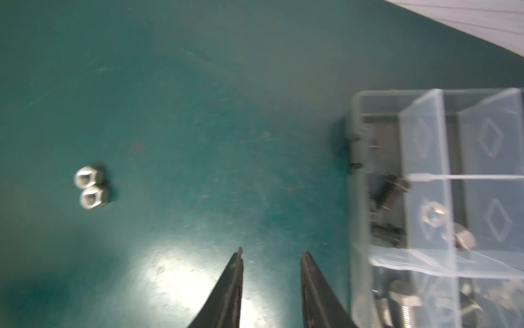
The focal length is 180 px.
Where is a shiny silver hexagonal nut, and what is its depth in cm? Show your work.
Pixel: (95, 195)
Endpoints: (92, 185), (96, 207)
Size in pixels = sqrt((96 - 92)**2 + (207 - 185)**2) = 22 px
Actual size ~ 2.6 cm
Distance from the camera = focal length * actual size / size in pixels = 180 * 2.6 / 22 = 21.3 cm
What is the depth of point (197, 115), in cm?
23.6
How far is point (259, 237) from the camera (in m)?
0.216
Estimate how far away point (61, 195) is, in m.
0.238
